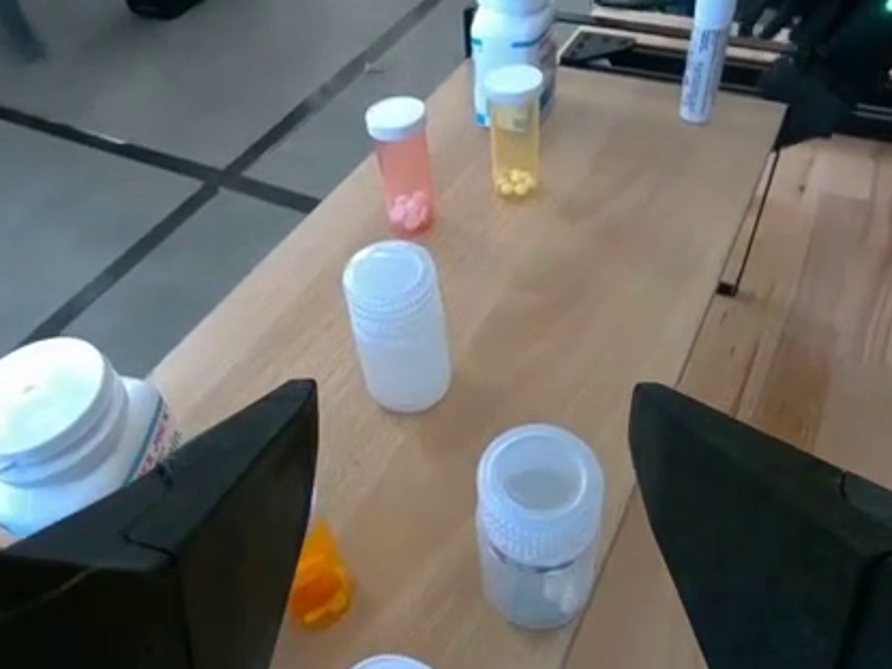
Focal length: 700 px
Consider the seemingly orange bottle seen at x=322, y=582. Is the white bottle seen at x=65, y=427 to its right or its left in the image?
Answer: left
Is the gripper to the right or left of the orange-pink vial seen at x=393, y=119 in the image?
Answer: right
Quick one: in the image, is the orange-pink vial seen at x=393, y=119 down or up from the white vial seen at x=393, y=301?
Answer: up
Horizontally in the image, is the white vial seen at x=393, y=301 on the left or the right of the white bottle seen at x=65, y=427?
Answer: right
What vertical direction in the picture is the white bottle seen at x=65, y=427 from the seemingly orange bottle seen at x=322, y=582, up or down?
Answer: up
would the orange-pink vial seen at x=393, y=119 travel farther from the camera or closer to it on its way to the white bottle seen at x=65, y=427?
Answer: closer
